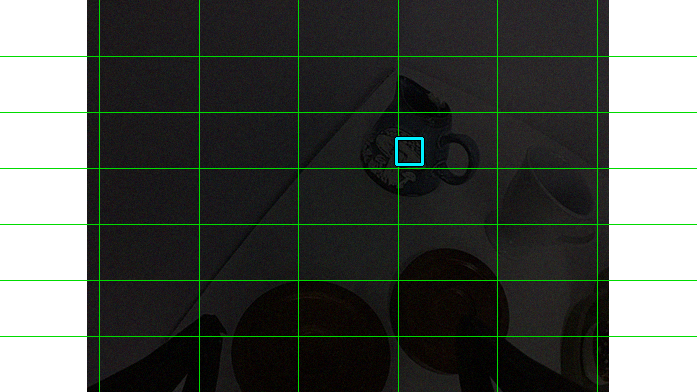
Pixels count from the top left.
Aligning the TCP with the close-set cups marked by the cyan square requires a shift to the right.
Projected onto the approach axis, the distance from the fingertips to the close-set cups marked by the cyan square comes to 179mm.
